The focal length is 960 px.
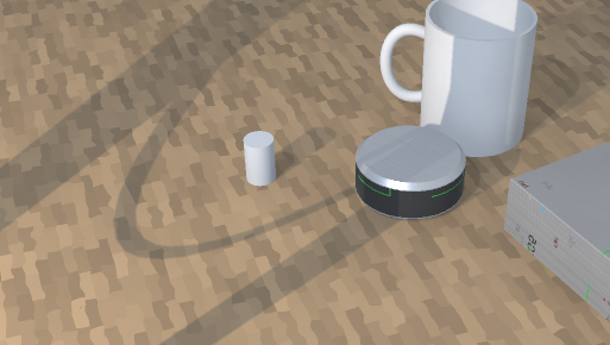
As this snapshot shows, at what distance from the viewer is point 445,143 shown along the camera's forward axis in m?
0.744

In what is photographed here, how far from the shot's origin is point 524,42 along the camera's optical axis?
739 mm

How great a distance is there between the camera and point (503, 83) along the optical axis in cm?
75.0

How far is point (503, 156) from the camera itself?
0.788m

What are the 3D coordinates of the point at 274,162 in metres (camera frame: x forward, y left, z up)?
(0.761, 0.024, 0.008)

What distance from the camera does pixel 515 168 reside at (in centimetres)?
77.4

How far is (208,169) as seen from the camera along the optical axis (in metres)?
0.785

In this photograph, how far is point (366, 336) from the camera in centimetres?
62.8

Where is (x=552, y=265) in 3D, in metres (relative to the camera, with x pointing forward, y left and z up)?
(0.669, -0.174, -0.066)

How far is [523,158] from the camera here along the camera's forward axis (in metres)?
0.785

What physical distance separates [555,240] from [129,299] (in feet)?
0.975

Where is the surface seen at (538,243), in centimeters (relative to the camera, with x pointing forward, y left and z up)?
(67.6, -16.6, -5.0)

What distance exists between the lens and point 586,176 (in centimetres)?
68.2
